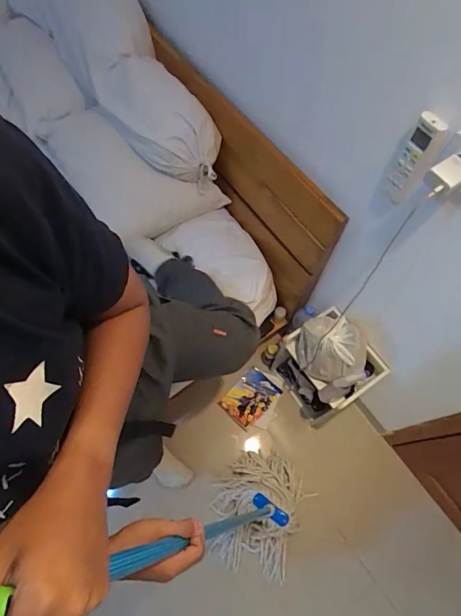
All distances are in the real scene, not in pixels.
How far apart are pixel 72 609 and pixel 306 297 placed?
1071 mm

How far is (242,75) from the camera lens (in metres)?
0.799

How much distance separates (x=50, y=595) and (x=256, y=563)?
1227 mm

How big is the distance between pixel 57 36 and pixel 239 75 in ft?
2.831

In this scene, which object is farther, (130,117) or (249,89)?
(130,117)

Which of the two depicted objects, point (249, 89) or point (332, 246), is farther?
point (332, 246)

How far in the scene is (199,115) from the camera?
107.5 cm

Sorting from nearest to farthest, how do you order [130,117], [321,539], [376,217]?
1. [376,217]
2. [130,117]
3. [321,539]

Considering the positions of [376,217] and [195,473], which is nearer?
[376,217]

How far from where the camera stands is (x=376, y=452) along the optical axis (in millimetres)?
1375

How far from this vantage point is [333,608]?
1.149 metres

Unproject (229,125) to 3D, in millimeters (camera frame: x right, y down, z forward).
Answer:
(-2, -533, 1082)

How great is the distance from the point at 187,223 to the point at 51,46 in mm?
801

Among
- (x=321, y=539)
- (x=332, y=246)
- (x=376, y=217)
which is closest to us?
(x=376, y=217)

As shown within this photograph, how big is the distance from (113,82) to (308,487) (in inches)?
60.30

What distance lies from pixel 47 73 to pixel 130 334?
4.679ft

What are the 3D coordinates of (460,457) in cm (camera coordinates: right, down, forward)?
(66.3, 43.0, 106.4)

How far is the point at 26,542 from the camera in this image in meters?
0.250

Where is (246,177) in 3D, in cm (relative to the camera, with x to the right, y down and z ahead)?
(5.0, -40.0, 113.1)

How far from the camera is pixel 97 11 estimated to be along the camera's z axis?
1.150 metres

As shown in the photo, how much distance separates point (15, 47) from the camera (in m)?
1.418

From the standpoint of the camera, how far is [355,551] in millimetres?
1236

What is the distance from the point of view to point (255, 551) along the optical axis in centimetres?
125.7
